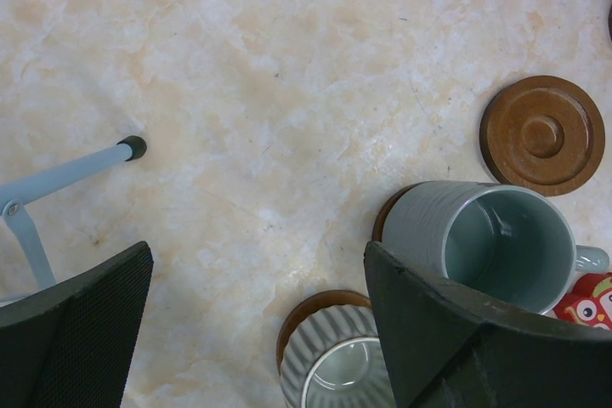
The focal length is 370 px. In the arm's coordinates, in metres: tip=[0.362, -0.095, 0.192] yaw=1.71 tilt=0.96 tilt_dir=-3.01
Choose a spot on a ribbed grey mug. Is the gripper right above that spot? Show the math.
Ribbed grey mug: pixel (485, 233)
Spot straight below the gripper: (257, 244)
Gap right in the picture ≈ 0.196 m
Gap up in the picture ≈ 0.008 m
Picture right, in the arm's axes = (cos(yaw), sin(yaw)) = (cos(1.71), sin(1.71)) = (-0.139, 0.990)
Picture up, in the arm's axes = (-sin(yaw), cos(yaw)) = (-0.990, -0.139)
Move = gap right × picture right + gap up × picture up = 0.196 × (-0.139, 0.990) + 0.008 × (-0.990, -0.139) = (-0.035, 0.193) m
Target = tip + move = (0.362, -0.095) + (-0.035, 0.193) = (0.327, 0.098) m
Distance to move = √((-0.035)² + 0.193²) = 0.196 m
Lined up (within 0.02 m)? 0.196 ≥ 0.02, so no
